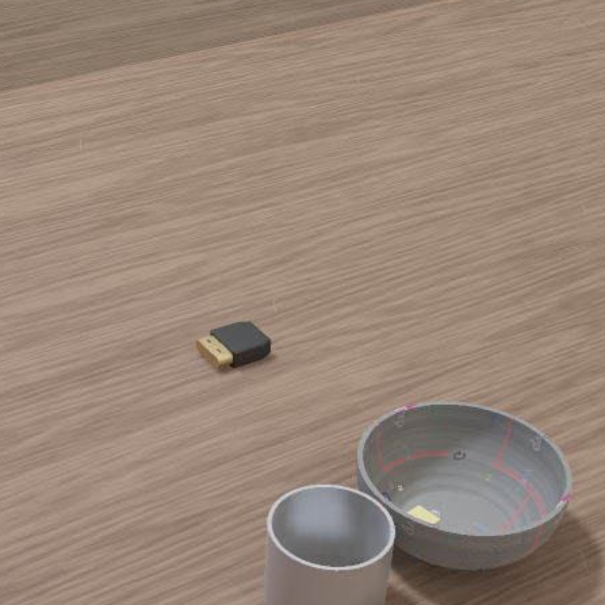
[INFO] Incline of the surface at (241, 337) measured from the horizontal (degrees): 0 deg
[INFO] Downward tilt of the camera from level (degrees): 32 deg
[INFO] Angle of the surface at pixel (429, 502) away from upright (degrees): 90 deg
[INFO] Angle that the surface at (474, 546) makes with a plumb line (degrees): 5 deg
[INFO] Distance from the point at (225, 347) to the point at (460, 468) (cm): 15cm
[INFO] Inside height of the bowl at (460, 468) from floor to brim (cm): 4cm
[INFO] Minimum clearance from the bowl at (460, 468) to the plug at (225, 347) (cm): 12cm
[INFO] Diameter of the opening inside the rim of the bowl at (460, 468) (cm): 9cm
